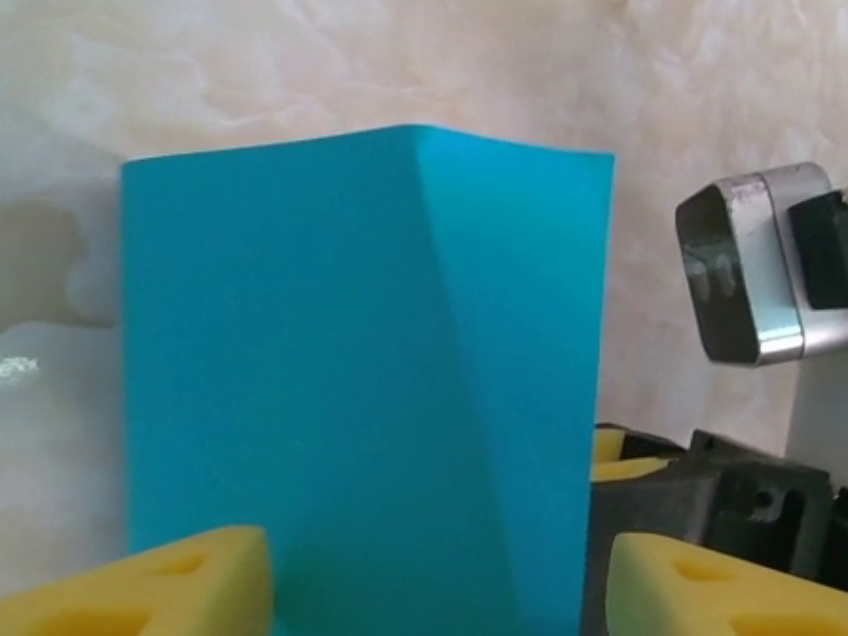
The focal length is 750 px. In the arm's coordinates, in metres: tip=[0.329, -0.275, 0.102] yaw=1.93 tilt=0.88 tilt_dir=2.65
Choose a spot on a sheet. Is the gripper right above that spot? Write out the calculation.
Sheet: at (353, 401)
Going straight down, the gripper lands at: (168, 478)
Error right in the image ≈ -0.007 m, after correcting for the viewing angle (in raw pixels, the point is right of the landing spot)
Error up in the image ≈ 0.020 m
Image right, in the arm's axes = (cos(yaw), sin(yaw)) = (cos(1.93), sin(1.93)) = (-0.352, 0.936)
Image up, in the arm's axes = (-sin(yaw), cos(yaw)) = (-0.936, -0.352)
Move = error right * image right + error up * image up = -0.007 * (-0.352, 0.936) + 0.020 * (-0.936, -0.352) = (-0.016, -0.014) m
New position = tip + move = (0.329, -0.275) + (-0.016, -0.014) = (0.313, -0.289) m
Length of the move = sqrt((-0.016)^2 + (-0.014)^2) = 0.021 m
Lined up (within 0.02 m)? 0.021 >= 0.02, so no
